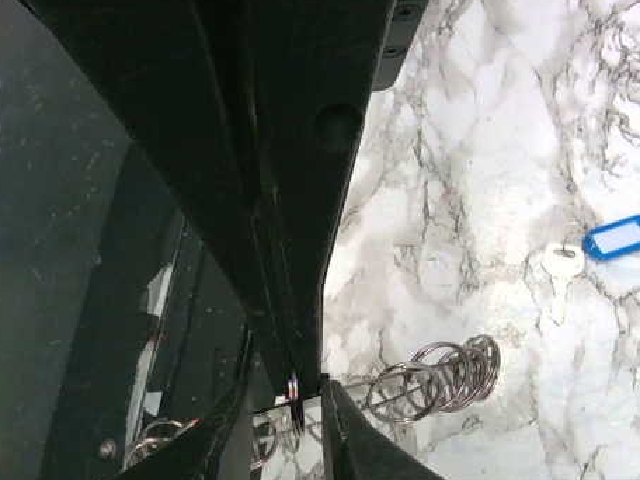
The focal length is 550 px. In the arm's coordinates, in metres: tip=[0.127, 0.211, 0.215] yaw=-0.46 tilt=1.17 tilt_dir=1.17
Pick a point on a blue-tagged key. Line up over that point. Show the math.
Blue-tagged key: pixel (639, 232)
Where the gripper would land: (285, 393)
Gap right in the image ≈ 0.192 m
Gap up in the image ≈ 0.128 m
Image right, in the arm's axes = (cos(yaw), sin(yaw)) = (cos(-0.46), sin(-0.46)) = (0.896, -0.444)
Image up, in the arm's axes = (-sin(yaw), cos(yaw)) = (0.444, 0.896)
Move = gap right × image right + gap up × image up = 0.192 × (0.896, -0.444) + 0.128 × (0.444, 0.896) = (0.229, 0.029) m
New position = tip + move = (0.127, 0.211) + (0.229, 0.029) = (0.356, 0.240) m
Length of the move = √(0.229² + 0.029²) = 0.231 m
Lined up to begin with (within 0.02 m)? 0.231 ≥ 0.02, so no
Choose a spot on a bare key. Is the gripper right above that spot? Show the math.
Bare key: pixel (562, 260)
Where the gripper would land: (285, 393)
Gap right in the image ≈ 0.144 m
Gap up in the image ≈ 0.113 m
Image right, in the arm's axes = (cos(yaw), sin(yaw)) = (cos(-0.46), sin(-0.46)) = (0.896, -0.444)
Image up, in the arm's axes = (-sin(yaw), cos(yaw)) = (0.444, 0.896)
Move = gap right × image right + gap up × image up = 0.144 × (0.896, -0.444) + 0.113 × (0.444, 0.896) = (0.179, 0.037) m
New position = tip + move = (0.127, 0.211) + (0.179, 0.037) = (0.306, 0.248) m
Length of the move = √(0.179² + 0.037²) = 0.183 m
Lined up (within 0.02 m)? 0.183 ≥ 0.02, so no
